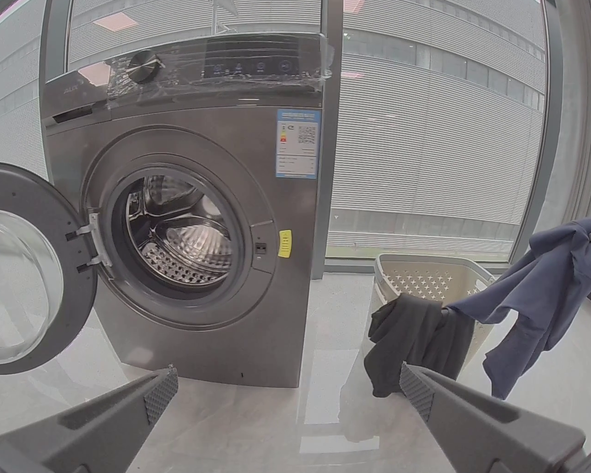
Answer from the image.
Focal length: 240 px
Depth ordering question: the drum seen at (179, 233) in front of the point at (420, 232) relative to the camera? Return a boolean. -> True
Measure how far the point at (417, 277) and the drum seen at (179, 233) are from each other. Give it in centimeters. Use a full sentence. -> The distance from the point at (417, 277) to the drum seen at (179, 233) is 80.9 cm.
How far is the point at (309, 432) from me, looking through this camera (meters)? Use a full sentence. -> The depth of the point at (309, 432) is 0.511 m.
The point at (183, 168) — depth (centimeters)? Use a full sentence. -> The estimated depth of the point at (183, 168) from the camera is 39.3 cm.
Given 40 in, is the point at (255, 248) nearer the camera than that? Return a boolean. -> True
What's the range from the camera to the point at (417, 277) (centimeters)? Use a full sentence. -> From where the picture was taken, the point at (417, 277) is about 75.1 cm away.
